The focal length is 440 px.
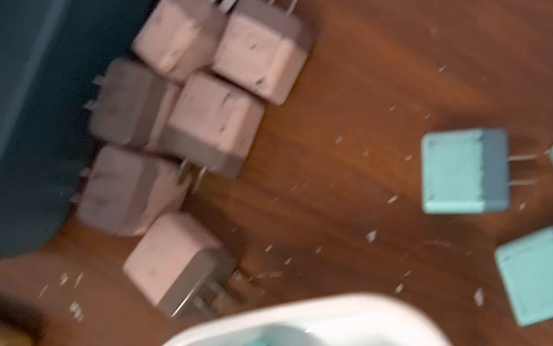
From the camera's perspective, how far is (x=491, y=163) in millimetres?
206

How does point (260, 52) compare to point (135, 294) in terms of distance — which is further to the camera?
point (135, 294)

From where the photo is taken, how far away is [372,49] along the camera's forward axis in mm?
266

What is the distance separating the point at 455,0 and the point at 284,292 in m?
0.193

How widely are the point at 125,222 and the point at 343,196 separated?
0.118 metres

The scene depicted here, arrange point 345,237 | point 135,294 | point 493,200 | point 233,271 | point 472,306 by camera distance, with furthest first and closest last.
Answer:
1. point 135,294
2. point 233,271
3. point 345,237
4. point 472,306
5. point 493,200

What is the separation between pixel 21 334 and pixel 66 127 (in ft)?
0.424

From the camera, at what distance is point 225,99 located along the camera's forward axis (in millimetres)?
271

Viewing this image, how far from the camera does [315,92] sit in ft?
0.910

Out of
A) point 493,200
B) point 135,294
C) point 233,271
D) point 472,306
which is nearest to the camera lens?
point 493,200

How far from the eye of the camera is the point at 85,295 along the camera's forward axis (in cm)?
32.5

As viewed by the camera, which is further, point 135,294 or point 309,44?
point 135,294

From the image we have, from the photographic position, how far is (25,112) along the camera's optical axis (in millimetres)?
270

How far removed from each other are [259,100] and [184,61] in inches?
1.80

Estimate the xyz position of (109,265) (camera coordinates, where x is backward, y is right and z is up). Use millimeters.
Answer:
(-321, -101, -57)

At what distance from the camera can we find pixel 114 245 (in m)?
0.321

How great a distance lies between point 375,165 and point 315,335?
0.101m

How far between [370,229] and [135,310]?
15.9cm

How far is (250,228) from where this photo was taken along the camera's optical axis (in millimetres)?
286

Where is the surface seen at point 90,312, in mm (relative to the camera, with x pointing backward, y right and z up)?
(-322, -112, -85)

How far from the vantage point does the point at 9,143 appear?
26.9 centimetres

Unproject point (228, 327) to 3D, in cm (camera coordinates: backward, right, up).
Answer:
(-21.7, -2.0, -6.8)
